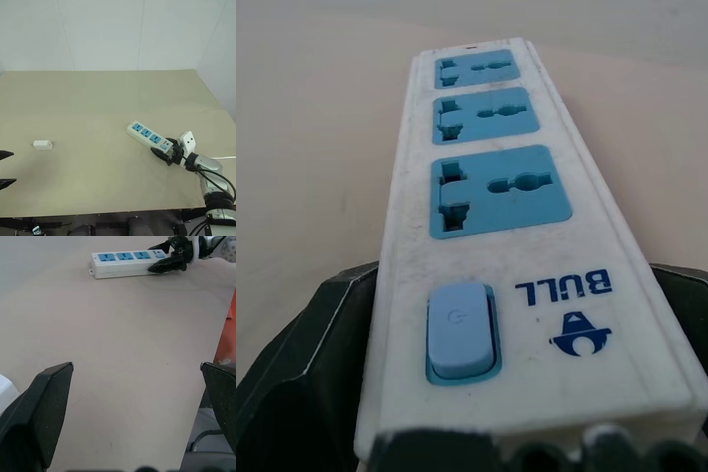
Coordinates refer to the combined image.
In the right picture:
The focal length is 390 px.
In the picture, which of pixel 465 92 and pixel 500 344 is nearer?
pixel 500 344

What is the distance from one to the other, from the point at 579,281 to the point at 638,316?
1.2 cm

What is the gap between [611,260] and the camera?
0.075 m

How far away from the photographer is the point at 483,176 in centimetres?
9.8

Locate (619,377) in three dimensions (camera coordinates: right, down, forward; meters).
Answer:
(0.024, 0.023, 0.060)

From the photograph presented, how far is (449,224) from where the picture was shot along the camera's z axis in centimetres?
9.2

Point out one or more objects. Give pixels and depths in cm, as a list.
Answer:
- strip [494,197]: 9.2 cm

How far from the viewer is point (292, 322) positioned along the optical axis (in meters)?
0.069

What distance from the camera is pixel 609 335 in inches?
2.56

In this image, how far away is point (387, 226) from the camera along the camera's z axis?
0.090m

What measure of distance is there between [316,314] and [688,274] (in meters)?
0.071

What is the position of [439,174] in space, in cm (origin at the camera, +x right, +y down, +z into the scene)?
(-0.8, -1.6, 10.0)

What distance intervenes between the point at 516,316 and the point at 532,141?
5.7cm

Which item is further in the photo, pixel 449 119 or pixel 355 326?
pixel 449 119

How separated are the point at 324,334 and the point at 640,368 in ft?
0.169

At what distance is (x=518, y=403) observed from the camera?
0.198ft

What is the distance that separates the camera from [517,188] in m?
0.098

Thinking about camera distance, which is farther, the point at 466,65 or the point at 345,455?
the point at 466,65
